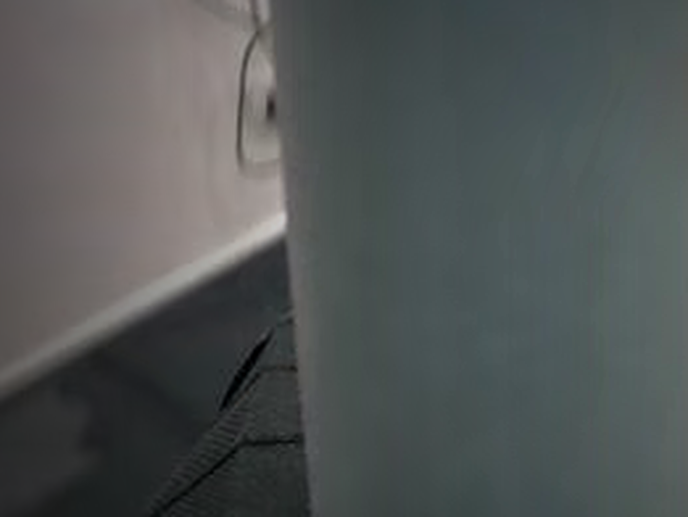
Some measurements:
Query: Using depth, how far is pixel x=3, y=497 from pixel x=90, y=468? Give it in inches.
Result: 1.1 inches
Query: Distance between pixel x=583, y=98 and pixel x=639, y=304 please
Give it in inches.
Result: 0.4 inches
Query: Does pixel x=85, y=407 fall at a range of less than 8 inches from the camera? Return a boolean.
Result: False
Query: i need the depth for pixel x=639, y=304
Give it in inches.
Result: 1.8 inches
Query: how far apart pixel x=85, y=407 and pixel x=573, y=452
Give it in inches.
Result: 14.9 inches
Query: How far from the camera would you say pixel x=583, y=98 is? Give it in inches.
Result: 1.7 inches
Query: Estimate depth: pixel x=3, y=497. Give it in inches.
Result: 15.0 inches
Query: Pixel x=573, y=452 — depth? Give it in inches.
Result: 2.0 inches
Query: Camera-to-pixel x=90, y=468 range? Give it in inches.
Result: 15.1 inches
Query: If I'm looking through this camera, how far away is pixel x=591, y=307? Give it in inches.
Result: 1.8 inches
